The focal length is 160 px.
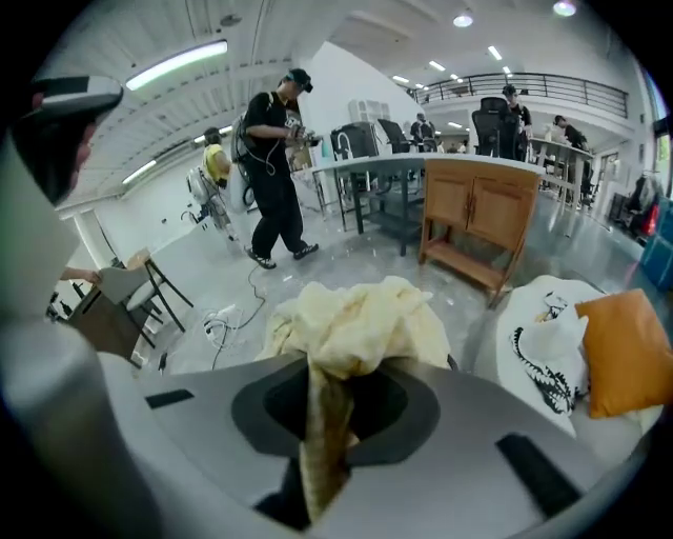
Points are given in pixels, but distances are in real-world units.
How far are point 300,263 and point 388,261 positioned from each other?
0.832 m

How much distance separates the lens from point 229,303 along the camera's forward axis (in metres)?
1.176

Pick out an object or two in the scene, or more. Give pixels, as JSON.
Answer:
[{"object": "garment", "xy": [352, 321]}]

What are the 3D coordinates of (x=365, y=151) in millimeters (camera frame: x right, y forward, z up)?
(386, 2025, 1745)

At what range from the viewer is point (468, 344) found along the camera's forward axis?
23.61 inches

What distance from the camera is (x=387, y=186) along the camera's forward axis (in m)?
1.361

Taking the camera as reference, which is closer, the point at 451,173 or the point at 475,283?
the point at 451,173

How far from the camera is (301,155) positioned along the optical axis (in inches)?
125.68

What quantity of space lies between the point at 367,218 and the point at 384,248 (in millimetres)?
464

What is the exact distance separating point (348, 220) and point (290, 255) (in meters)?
1.049

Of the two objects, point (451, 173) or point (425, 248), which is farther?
point (425, 248)

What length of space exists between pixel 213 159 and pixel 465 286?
2590 mm

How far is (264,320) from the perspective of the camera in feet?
3.229

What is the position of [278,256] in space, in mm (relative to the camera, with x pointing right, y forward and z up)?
(-707, 1754, 139)

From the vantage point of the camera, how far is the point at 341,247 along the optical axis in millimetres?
1633

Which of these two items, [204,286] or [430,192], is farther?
[204,286]

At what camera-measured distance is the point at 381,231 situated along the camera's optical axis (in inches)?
70.91

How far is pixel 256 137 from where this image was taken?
0.838 m
